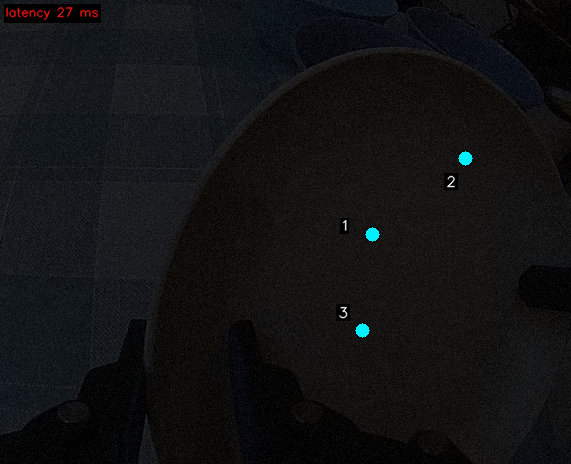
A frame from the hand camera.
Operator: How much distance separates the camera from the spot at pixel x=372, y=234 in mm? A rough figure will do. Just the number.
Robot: 148
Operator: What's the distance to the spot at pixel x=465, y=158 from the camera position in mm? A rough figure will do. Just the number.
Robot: 153
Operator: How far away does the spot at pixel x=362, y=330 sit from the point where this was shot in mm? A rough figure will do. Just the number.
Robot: 151
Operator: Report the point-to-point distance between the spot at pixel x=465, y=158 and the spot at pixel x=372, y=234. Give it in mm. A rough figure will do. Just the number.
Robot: 52
